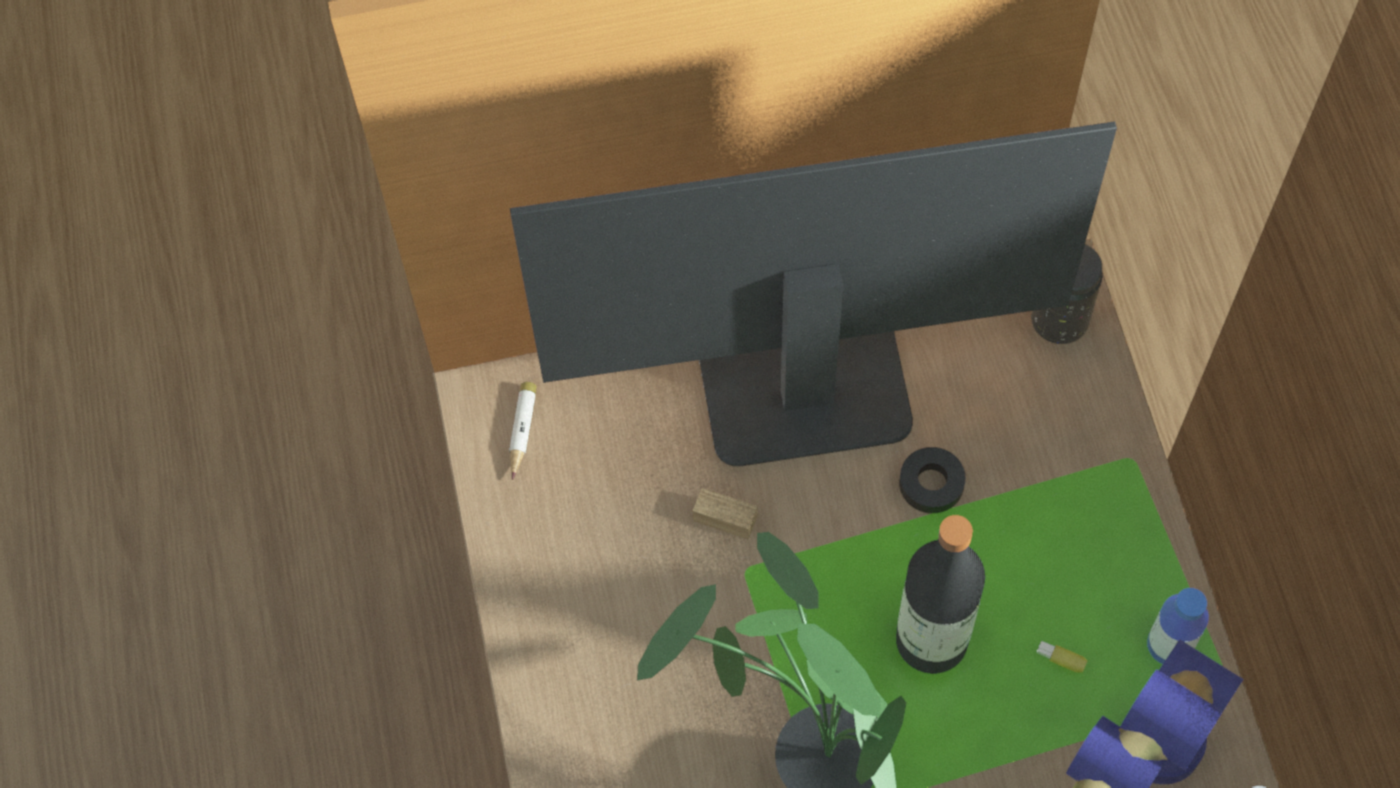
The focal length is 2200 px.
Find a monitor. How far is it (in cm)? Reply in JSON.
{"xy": [808, 278], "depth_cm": 218.0}
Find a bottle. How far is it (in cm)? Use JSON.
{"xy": [940, 600], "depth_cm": 211.5}
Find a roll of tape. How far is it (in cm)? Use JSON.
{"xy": [927, 496], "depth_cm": 235.8}
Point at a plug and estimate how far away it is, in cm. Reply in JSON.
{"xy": [1063, 657], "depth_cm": 228.3}
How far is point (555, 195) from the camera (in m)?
2.44
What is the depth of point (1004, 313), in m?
2.34
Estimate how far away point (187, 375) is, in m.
3.49
